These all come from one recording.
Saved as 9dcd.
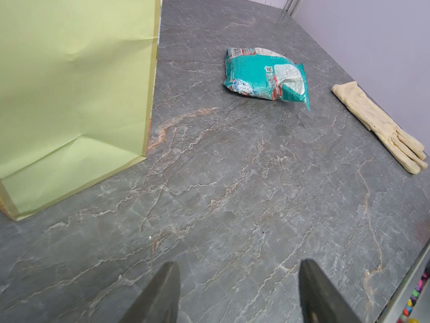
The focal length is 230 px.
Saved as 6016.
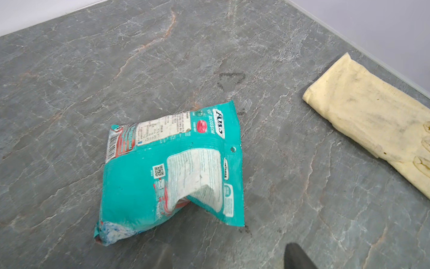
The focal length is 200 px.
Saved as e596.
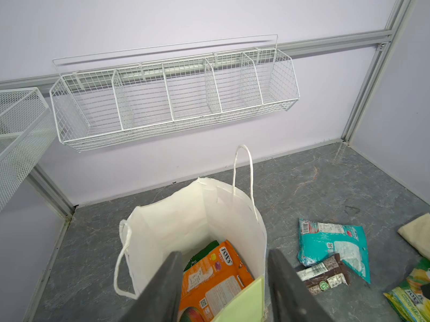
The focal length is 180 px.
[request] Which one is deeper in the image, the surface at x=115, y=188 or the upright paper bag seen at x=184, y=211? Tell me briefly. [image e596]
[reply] The surface at x=115, y=188.
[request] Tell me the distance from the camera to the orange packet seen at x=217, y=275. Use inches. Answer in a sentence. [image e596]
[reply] I'd estimate 14.1 inches.
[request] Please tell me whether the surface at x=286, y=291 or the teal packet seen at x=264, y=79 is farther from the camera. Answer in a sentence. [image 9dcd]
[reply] The teal packet seen at x=264, y=79 sits farther back.
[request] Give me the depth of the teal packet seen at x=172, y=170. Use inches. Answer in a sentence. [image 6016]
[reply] That's 7.8 inches.
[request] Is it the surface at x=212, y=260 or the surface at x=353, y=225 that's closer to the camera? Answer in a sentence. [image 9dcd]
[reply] The surface at x=212, y=260 is in front.
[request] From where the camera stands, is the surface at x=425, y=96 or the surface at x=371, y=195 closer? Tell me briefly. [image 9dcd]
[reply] Going with the surface at x=371, y=195.
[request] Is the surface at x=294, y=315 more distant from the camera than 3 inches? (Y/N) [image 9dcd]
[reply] Y
